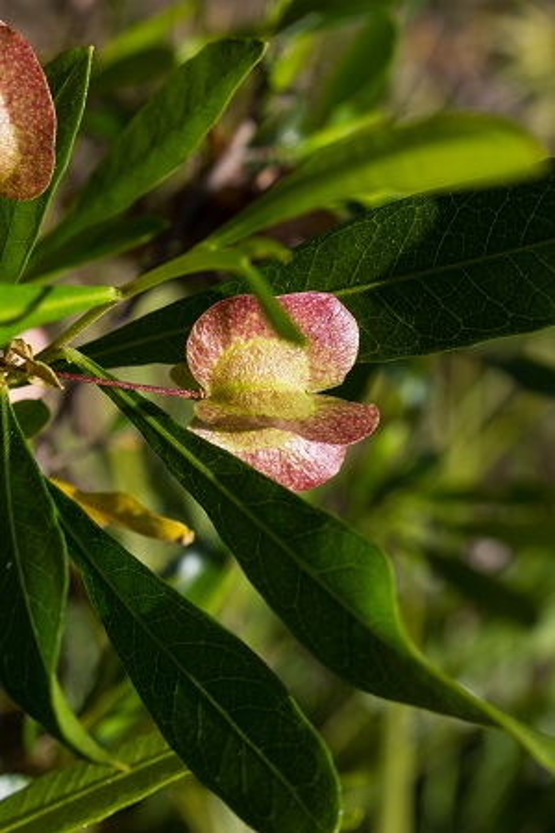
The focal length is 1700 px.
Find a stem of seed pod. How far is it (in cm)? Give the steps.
Position in the image: (135, 387)
Endpoints: (56, 374), (202, 397)
Apparent size = sqrt((202 - 56)**2 + (397 - 374)**2) = 148 px
Actual size ~ 1.4 cm
Depth = focal length * actual size / apparent size = 1700 * 1.4 / 148 = 16.1 cm
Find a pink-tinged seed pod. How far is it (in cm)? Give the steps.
Position in the image: (278, 387)
Endpoints: (228, 298), (330, 476)
Apparent size = sqrt((330 - 228)**2 + (476 - 298)**2) = 205 px
Actual size ~ 2.0 cm
Depth = focal length * actual size / apparent size = 1700 * 2.0 / 205 = 16.6 cm
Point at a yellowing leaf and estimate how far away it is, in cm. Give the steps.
Position in the image: (128, 515)
Endpoints: (50, 478), (193, 539)
Apparent size = sqrt((193 - 50)**2 + (539 - 478)**2) = 155 px
Actual size ~ 1.7 cm
Depth = focal length * actual size / apparent size = 1700 * 1.7 / 155 = 18.6 cm
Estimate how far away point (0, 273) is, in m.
0.171
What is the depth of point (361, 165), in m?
0.129
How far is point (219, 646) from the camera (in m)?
0.165
